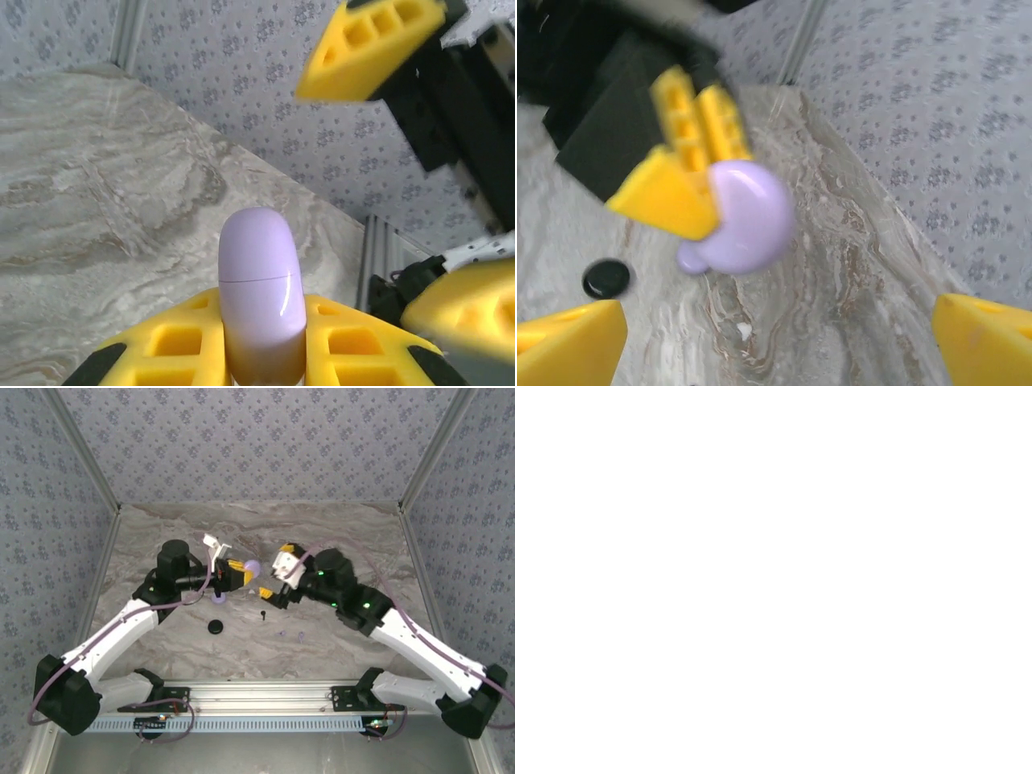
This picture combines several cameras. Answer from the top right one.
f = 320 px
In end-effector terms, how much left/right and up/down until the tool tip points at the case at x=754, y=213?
Left 0.9 cm, up 1.2 cm
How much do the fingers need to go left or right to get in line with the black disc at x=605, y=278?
Left 19.3 cm
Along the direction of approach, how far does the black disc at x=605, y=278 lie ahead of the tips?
21.1 cm
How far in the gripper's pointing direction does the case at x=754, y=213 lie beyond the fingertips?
3.8 cm
